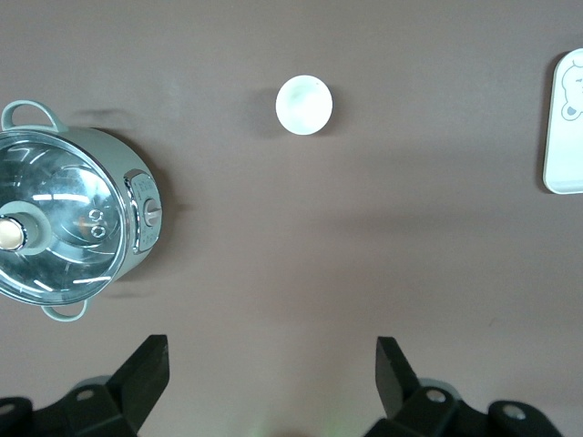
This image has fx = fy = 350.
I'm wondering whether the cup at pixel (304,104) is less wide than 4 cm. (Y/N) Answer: N
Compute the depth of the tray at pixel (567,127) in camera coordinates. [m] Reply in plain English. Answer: From where the picture was taken, the tray at pixel (567,127) is about 0.561 m away.
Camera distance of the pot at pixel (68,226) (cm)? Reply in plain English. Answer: The depth of the pot at pixel (68,226) is 52.3 cm.
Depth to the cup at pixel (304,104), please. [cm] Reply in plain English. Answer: From the viewpoint of this photo, the cup at pixel (304,104) is 49.5 cm away.
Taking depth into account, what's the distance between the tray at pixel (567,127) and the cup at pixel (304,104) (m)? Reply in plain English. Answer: From the tray at pixel (567,127) to the cup at pixel (304,104) it is 0.428 m.
